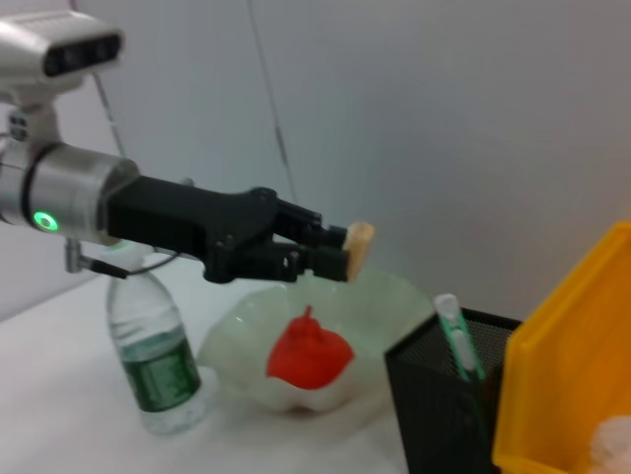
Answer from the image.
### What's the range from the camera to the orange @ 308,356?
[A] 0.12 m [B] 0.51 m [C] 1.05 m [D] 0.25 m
B

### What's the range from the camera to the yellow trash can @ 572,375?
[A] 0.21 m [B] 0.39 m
B

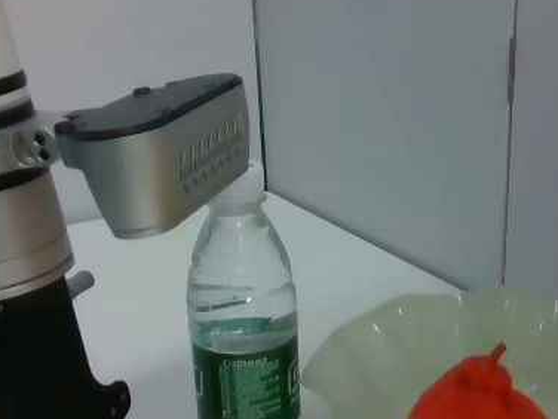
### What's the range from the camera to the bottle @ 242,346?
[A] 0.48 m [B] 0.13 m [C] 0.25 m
A

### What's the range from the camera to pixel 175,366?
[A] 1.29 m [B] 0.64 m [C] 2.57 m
B

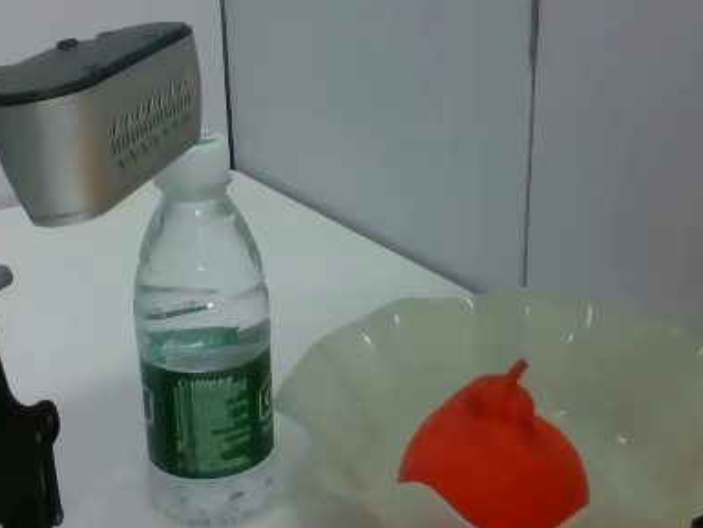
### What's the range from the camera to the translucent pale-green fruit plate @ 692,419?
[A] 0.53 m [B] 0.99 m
A

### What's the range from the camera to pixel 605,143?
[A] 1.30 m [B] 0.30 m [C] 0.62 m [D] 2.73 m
C

